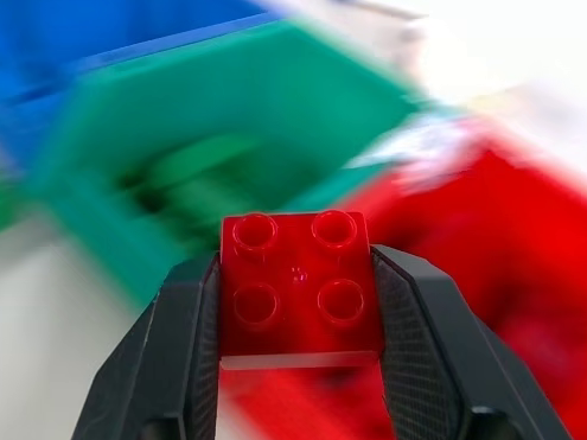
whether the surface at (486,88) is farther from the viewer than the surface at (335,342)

Yes

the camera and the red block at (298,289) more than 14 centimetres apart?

No

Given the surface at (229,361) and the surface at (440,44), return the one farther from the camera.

The surface at (440,44)

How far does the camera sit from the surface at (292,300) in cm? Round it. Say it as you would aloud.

Nine centimetres

